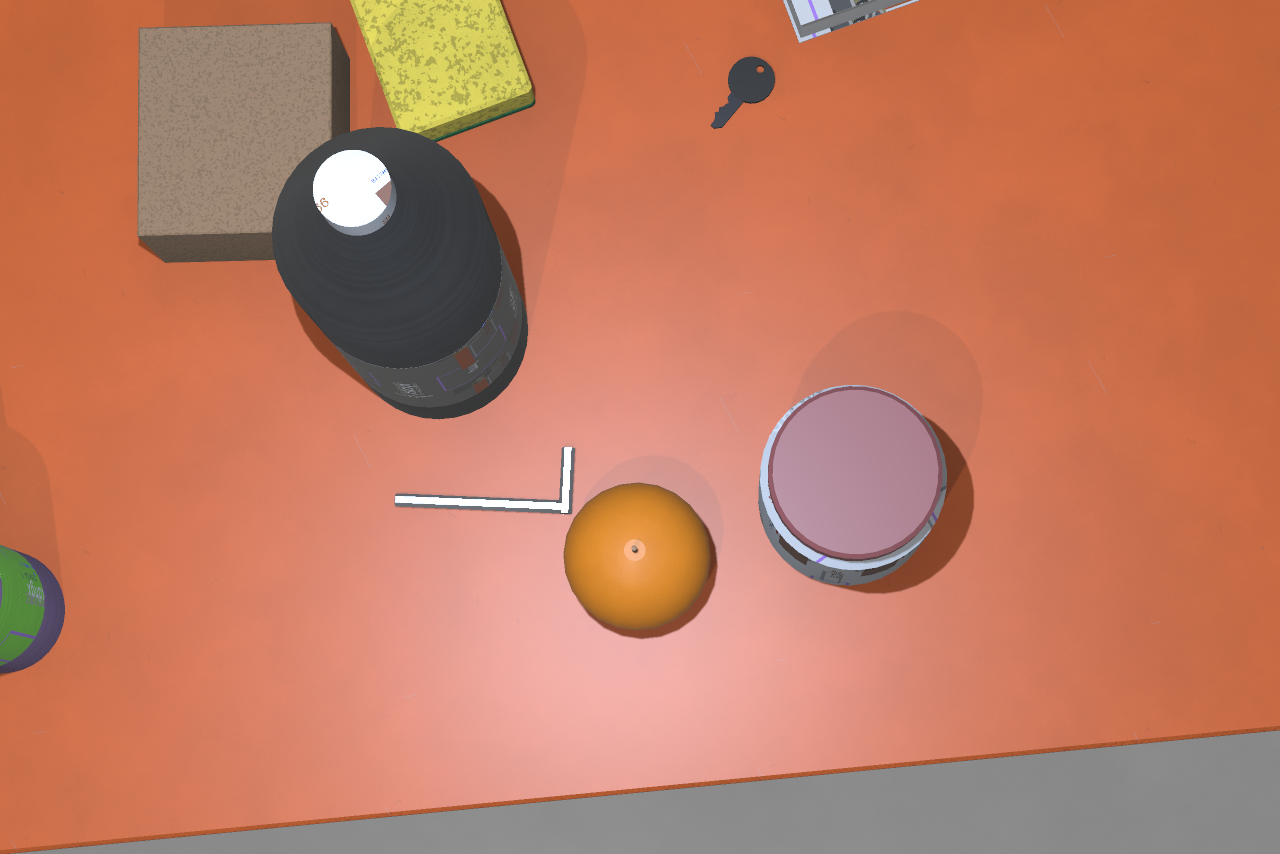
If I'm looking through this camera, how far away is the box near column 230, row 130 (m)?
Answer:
1.28
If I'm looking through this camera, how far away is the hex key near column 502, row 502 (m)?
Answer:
1.31
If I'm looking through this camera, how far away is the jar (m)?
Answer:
1.20
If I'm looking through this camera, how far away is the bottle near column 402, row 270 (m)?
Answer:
1.07
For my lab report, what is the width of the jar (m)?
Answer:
0.08
